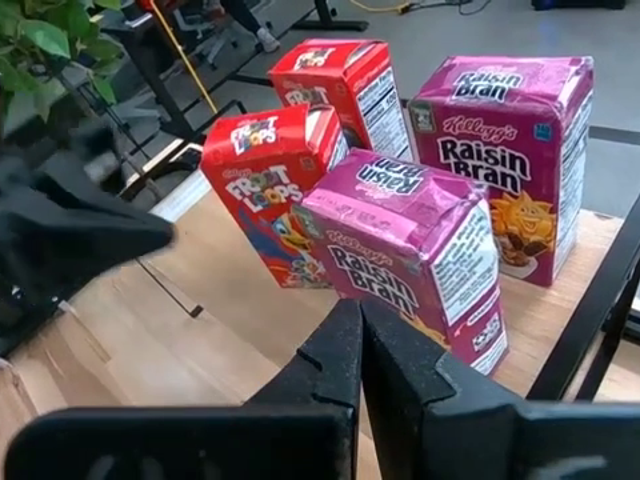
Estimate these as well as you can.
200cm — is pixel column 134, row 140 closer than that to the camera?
No

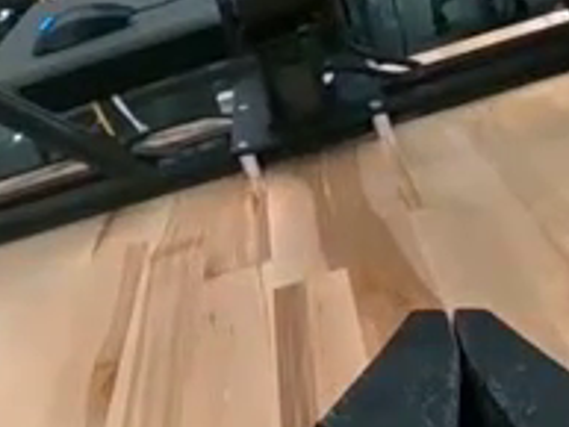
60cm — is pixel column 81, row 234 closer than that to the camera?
No

